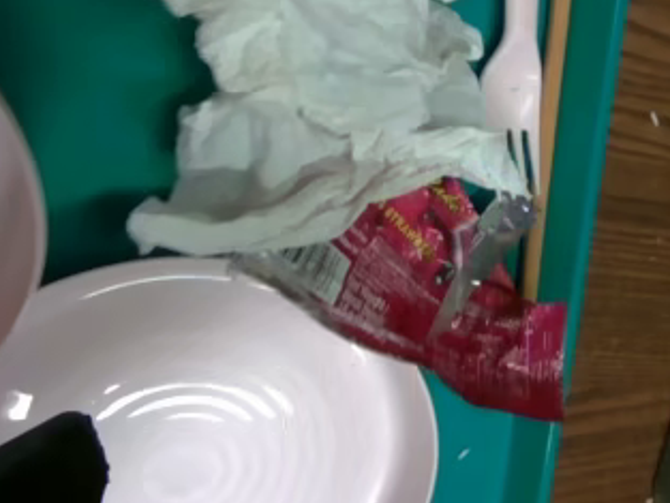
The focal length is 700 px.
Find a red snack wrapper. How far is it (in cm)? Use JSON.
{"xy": [371, 279], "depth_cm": 23.5}
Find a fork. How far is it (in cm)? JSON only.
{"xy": [510, 82], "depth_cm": 24.3}
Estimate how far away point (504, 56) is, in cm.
23.8
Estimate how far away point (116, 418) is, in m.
0.241
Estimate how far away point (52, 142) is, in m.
0.207
